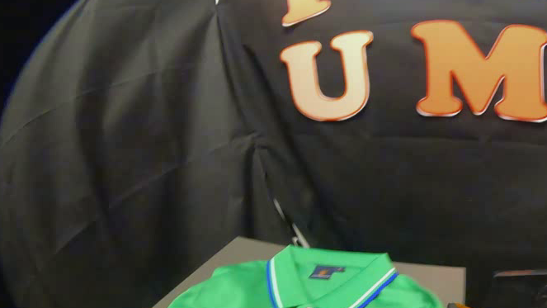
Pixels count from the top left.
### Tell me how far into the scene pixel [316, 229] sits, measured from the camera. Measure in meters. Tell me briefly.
The distance between the lens and pixel [316, 229] is 1.037 m.

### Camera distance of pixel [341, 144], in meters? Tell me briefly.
The camera sees pixel [341, 144] at a depth of 0.802 m.

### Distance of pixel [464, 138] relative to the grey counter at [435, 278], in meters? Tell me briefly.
From the grey counter at [435, 278] to pixel [464, 138] it is 0.493 m.

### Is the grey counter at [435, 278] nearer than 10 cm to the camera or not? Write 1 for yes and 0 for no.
0

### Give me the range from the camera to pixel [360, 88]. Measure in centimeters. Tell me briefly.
Pixel [360, 88] is at a depth of 70.9 cm.

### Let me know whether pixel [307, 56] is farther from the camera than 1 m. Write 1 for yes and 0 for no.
0

